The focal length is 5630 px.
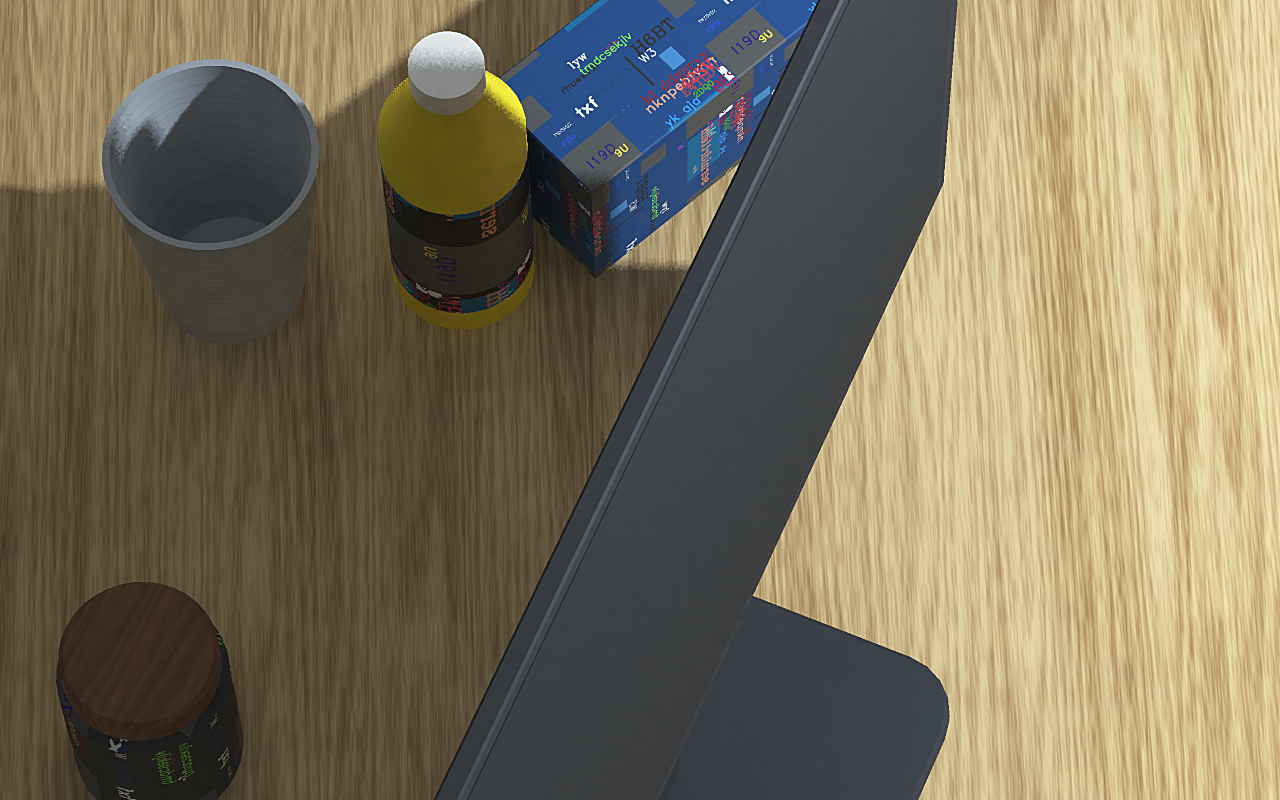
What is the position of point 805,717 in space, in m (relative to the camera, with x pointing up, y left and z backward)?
(-0.126, -0.066, -2.238)

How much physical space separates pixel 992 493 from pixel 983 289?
0.306 feet

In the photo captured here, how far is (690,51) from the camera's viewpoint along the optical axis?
7.539 ft

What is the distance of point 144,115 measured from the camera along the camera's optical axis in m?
2.266

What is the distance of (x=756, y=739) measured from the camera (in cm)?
223.4

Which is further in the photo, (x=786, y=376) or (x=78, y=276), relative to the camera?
(x=78, y=276)

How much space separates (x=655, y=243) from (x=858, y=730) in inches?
9.38

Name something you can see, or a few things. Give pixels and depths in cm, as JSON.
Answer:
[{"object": "jar", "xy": [149, 696], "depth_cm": 215.2}, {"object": "cup", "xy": [216, 187], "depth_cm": 232.8}]

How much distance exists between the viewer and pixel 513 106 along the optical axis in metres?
2.229

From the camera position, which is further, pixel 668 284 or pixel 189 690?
pixel 668 284

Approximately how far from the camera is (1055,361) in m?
2.318

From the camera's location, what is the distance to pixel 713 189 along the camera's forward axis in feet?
7.726

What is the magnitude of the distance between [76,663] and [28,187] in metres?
0.280

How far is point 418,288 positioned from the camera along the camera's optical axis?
2.306 metres

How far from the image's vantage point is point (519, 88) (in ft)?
7.517

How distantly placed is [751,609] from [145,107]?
0.316 m

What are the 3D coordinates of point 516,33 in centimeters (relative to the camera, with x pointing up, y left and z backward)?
(15.5, 5.2, -238.9)

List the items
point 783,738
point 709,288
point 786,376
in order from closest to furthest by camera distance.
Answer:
1. point 709,288
2. point 786,376
3. point 783,738
